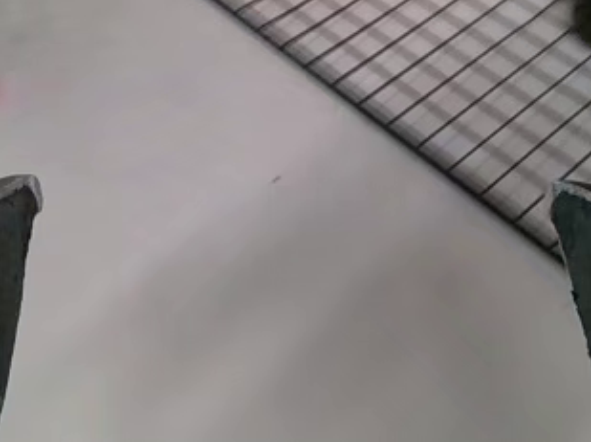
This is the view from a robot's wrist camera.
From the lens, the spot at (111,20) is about 29.0 cm away.
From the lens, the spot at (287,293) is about 22.5 cm away.
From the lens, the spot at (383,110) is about 26.2 cm away.
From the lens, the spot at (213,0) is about 29.3 cm away.
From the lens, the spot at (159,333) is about 21.8 cm away.
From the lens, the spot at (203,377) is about 21.1 cm away.
